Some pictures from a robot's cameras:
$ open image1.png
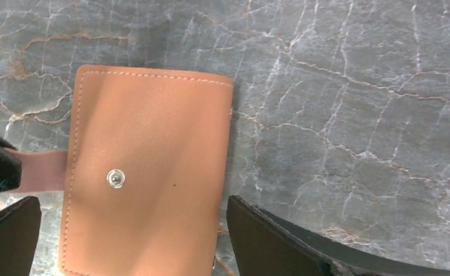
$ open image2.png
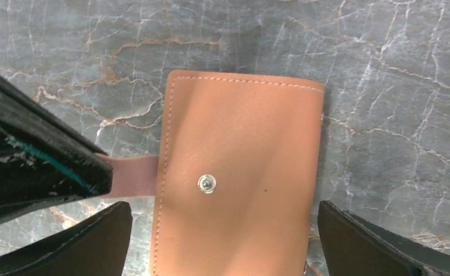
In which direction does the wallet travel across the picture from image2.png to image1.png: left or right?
Left.
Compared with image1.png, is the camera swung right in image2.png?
No.
